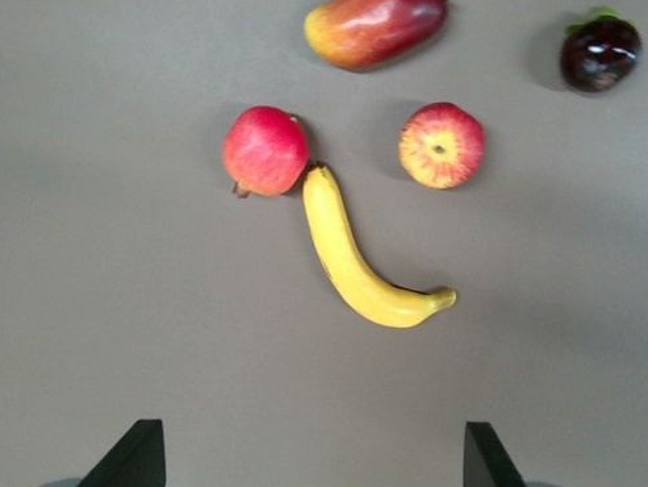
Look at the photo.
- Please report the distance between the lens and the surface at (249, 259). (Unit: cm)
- approx. 54.2 cm
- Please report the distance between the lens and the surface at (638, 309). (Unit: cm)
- approx. 48.5 cm
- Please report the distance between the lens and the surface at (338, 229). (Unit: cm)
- approx. 48.2 cm
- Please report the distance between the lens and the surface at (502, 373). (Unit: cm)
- approx. 52.2 cm
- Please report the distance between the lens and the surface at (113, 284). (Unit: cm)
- approx. 57.5 cm
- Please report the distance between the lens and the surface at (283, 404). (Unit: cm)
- approx. 57.4 cm
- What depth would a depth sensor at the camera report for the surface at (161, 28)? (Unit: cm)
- approx. 50.5 cm
